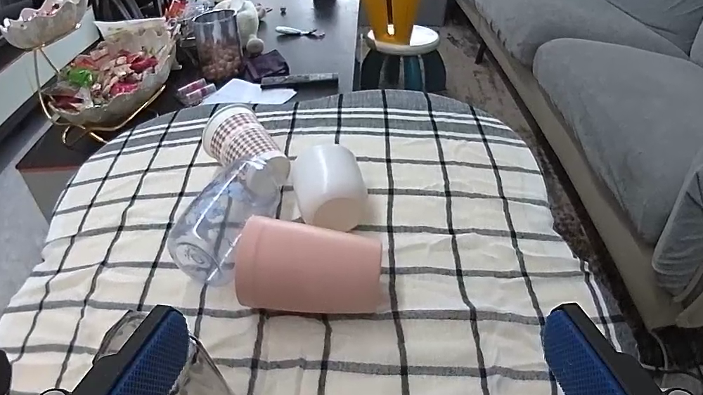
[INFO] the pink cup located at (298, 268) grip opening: 6.7 centimetres
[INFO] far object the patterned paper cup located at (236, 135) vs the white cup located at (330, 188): The patterned paper cup
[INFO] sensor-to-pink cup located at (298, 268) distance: 31.0 centimetres
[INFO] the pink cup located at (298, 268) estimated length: 10.7 centimetres
